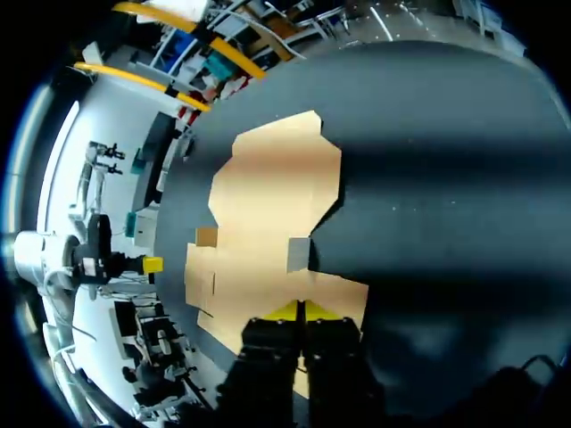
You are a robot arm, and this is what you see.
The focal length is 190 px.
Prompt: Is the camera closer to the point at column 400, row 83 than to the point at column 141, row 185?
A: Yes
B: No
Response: A

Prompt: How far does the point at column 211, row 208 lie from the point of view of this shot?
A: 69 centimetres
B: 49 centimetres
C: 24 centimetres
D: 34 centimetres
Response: D

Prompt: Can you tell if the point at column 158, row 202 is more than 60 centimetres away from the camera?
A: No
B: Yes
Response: B

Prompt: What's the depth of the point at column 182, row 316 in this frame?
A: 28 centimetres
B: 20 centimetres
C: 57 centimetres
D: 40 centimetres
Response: D

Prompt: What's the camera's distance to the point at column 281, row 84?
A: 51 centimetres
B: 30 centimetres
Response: B

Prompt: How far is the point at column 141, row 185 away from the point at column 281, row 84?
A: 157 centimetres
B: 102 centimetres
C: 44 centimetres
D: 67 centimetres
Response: A

